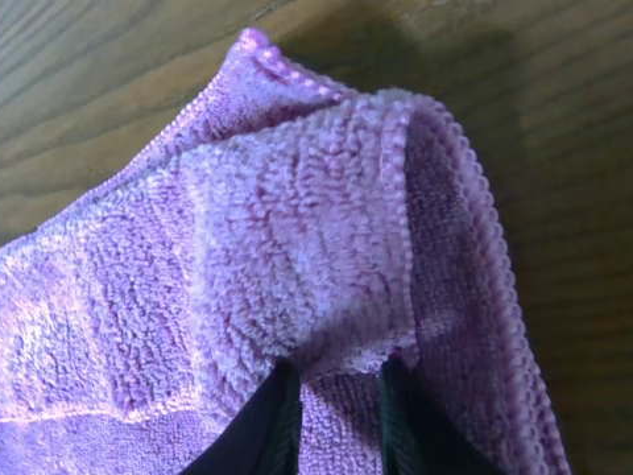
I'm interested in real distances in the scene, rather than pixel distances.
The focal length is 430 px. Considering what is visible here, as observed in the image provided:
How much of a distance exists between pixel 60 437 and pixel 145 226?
101 millimetres

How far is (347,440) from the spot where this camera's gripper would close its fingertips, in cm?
1.3

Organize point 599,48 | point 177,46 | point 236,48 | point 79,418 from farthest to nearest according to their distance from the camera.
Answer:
point 79,418
point 177,46
point 236,48
point 599,48

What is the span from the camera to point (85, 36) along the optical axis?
0.163 metres

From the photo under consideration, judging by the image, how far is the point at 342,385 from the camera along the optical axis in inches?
3.85

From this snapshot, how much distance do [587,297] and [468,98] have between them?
0.045 meters

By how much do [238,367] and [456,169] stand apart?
66 mm

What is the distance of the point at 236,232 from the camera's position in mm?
99

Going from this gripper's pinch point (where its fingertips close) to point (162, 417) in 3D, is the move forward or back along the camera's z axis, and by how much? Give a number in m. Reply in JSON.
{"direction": "forward", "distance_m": 0.041}

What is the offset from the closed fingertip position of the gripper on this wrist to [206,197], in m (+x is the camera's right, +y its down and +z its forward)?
(-0.031, -0.044, 0.011)

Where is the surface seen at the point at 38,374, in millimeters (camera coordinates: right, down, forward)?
(-105, 52, 166)

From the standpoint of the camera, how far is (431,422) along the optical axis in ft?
0.213

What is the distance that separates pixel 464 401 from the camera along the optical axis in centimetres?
8.3

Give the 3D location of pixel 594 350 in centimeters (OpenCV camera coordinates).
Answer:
(5.1, 2.1, 7.6)

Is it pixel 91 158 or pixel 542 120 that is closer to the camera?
pixel 542 120

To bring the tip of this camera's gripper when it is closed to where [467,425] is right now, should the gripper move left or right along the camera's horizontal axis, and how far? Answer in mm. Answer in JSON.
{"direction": "right", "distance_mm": 25}

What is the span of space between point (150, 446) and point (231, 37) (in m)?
0.130

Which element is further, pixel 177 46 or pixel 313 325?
pixel 177 46

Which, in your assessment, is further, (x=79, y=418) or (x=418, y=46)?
(x=79, y=418)

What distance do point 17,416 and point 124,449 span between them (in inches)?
2.58

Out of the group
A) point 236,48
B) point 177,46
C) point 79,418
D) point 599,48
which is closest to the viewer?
point 599,48

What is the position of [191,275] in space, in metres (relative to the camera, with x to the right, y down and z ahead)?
(-0.033, 0.010, 0.115)

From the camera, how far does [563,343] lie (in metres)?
0.078

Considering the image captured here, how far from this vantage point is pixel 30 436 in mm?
177

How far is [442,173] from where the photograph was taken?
82mm

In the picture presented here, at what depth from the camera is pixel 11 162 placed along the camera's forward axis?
0.197 meters
